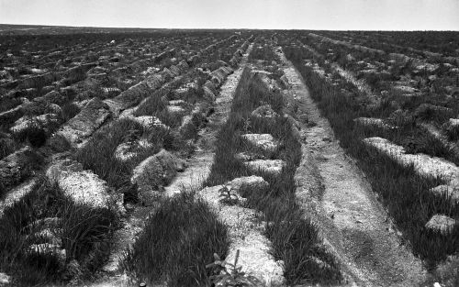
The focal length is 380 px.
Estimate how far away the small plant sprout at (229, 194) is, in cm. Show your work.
Opposite edges: (220, 196), (237, 196)
Physical span: about 16.8 cm
Apparent span = 237 - 220 = 17 px
Depth = focal length * physical span / apparent span = 380 * 16.8 / 17 = 375.5 cm
